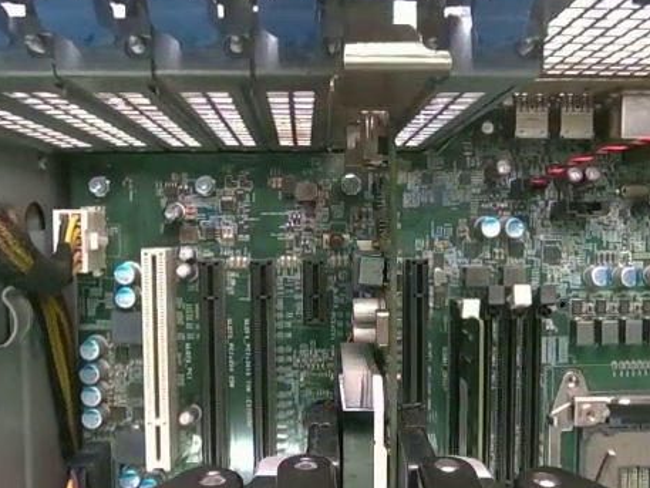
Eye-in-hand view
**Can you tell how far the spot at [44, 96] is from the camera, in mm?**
135

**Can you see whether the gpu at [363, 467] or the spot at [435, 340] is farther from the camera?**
spot at [435, 340]

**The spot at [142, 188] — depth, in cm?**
22.6

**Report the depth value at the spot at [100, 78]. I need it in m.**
0.122

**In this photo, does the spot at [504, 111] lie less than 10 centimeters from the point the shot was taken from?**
nope

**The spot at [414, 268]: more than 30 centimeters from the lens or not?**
nope

